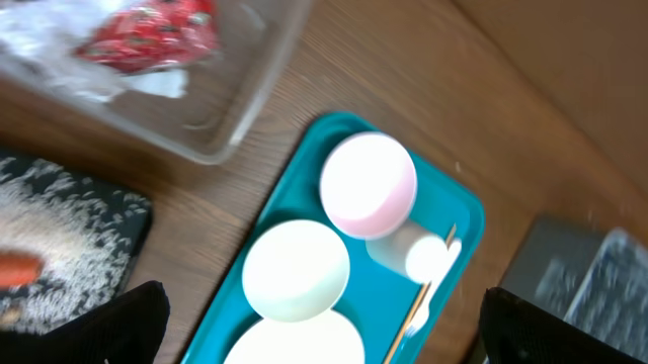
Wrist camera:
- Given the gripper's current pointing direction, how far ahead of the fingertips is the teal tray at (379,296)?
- 27 centimetres
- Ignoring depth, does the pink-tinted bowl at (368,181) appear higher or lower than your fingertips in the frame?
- Higher
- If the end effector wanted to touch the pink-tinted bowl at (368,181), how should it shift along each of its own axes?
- Right: 5 centimetres, down: 11 centimetres, forward: 30 centimetres
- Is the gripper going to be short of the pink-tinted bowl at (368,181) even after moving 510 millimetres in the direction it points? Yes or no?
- No
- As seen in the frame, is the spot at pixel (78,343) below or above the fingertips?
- Below
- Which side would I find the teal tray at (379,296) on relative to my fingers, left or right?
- Right
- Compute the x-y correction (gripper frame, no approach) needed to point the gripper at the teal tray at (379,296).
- Right: 7 centimetres, down: 27 centimetres
